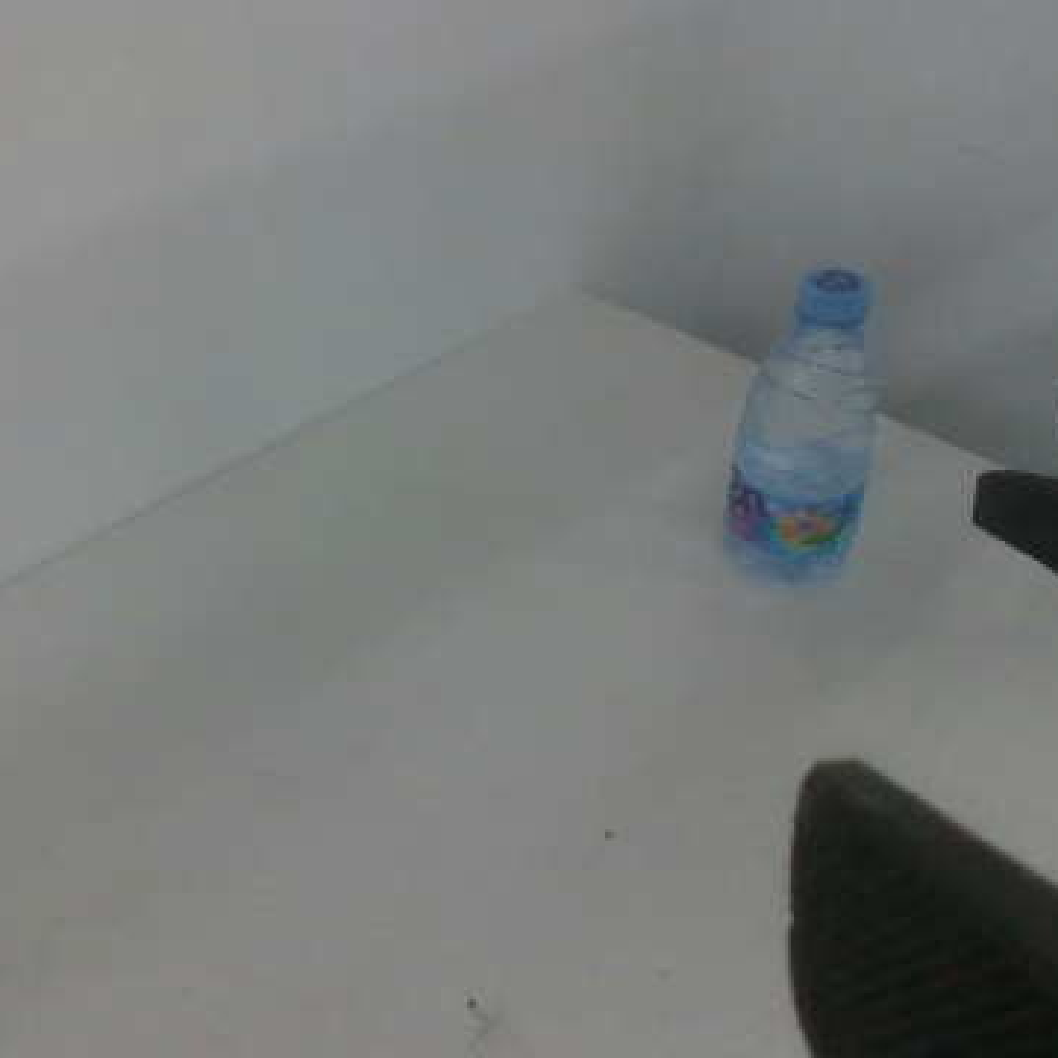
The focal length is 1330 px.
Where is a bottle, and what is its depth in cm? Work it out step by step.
Pixel: (806, 424)
Endpoints: (743, 414), (873, 436)
Size in the image = sqrt((873 - 743)^2 + (436 - 414)^2) = 132 px
Real size ≈ 6.3 cm
Depth = focal length * real size / size in the image = 1330 * 6.3 / 132 = 63.5 cm
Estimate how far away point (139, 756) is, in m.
0.649
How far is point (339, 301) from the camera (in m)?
0.827
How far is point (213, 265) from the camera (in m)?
0.747
